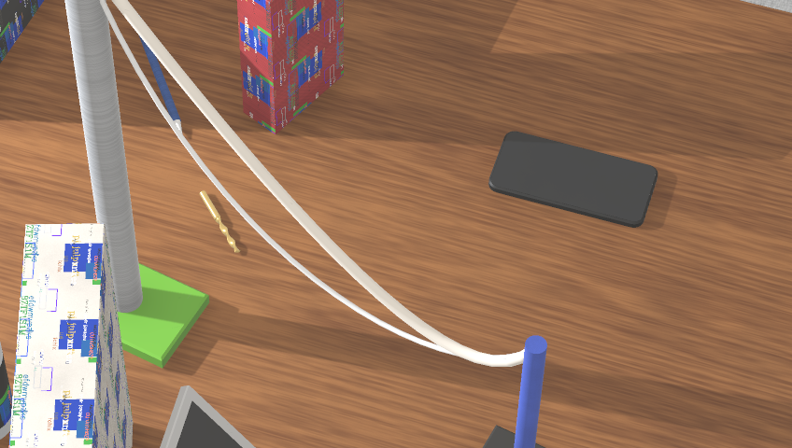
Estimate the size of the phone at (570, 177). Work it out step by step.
True size: about 14.1 cm
Opposite edges: (496, 158), (650, 198)
Size in pixels = sqrt((650 - 496)^2 + (198 - 158)^2) = 159 px
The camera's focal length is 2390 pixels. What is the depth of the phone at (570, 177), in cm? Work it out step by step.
Distance = focal length * true size / size in pixels = 2390 * 14.1 / 159 = 211.9 cm
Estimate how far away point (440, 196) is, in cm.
210.5
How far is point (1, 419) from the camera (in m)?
1.933
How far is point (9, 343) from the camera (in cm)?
200.7
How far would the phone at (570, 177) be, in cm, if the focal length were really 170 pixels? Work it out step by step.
Distance = focal length * true size / size in pixels = 170 * 14.1 / 159 = 15.1 cm
